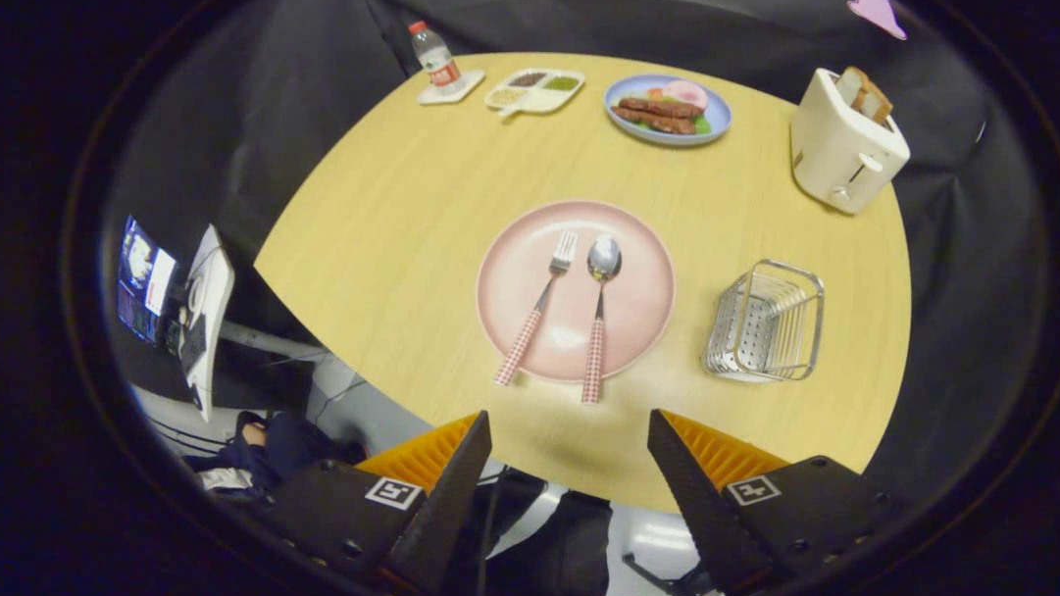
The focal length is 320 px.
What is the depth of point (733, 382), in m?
0.26
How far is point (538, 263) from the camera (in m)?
0.33
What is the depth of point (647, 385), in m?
0.27
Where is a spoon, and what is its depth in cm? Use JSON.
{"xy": [605, 252], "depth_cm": 32.4}
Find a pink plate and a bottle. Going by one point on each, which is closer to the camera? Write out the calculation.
Pink plate: at (514, 273), depth ≈ 32.3 cm
Bottle: at (439, 75), depth ≈ 42.7 cm
Compare the depths: 32.3 < 42.7
Closer to the camera: pink plate
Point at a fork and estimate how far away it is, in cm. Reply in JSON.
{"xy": [566, 247], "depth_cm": 33.1}
